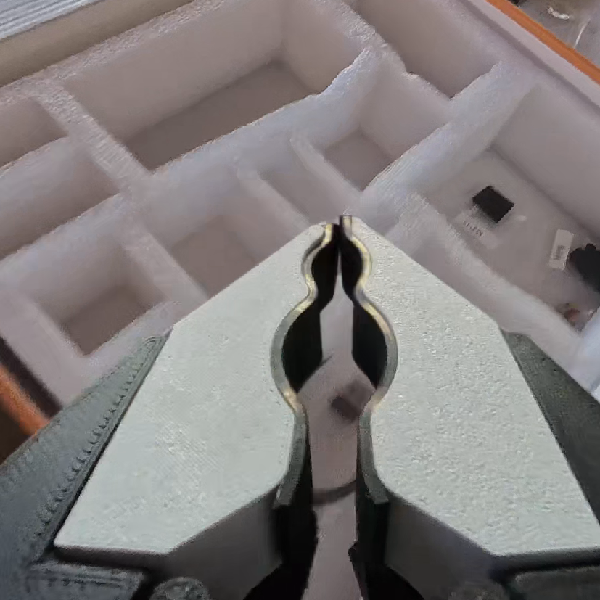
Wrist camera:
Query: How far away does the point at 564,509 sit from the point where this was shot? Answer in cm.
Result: 6.7 centimetres.
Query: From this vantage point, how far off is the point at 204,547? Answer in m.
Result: 0.068 metres.
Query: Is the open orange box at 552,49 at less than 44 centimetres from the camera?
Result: Yes.
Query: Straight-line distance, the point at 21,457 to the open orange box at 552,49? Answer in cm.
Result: 35.1 centimetres.
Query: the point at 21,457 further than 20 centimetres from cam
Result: No.
